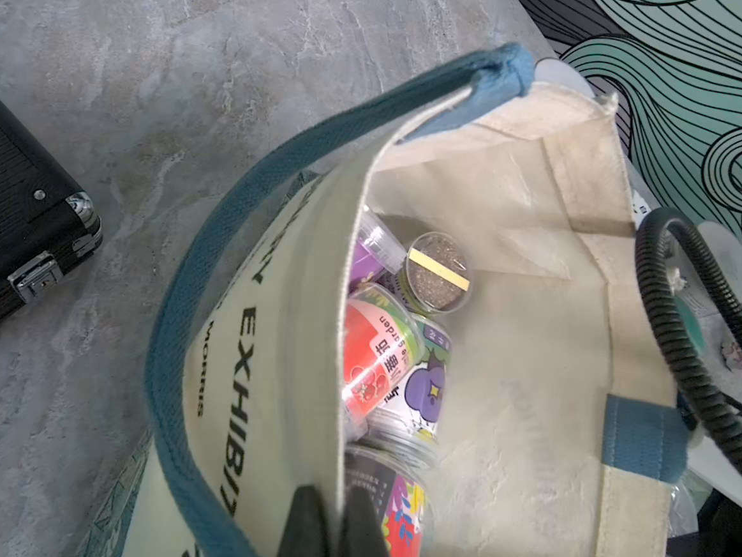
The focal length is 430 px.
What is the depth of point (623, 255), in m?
0.271
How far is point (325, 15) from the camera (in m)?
0.504
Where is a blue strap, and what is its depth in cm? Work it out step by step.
Pixel: (642, 430)
Endpoints: (637, 473), (652, 403)
Size in the image = √((652 - 637)² + (473 - 403)²) = 72 px
True size ≈ 4.2 cm
Depth = focal length · true size / size in the image = 430 · 4.2 / 72 = 25.1 cm
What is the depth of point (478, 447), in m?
0.303
